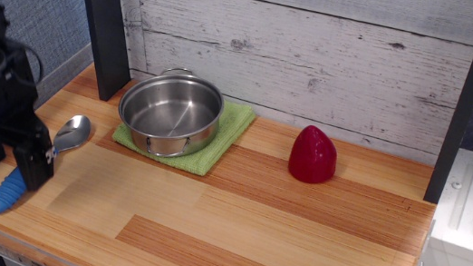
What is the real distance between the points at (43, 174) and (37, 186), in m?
0.013
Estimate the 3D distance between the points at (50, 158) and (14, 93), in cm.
5.5
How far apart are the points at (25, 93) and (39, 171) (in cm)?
6.4
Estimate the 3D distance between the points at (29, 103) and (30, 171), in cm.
5.3
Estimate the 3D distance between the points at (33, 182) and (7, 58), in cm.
9.9
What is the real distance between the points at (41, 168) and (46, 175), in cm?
1.1
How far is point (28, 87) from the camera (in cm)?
43.4
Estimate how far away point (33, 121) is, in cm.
42.2
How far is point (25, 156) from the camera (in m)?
0.423
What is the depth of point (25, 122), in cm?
42.1
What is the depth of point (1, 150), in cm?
48.8
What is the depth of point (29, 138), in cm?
42.4
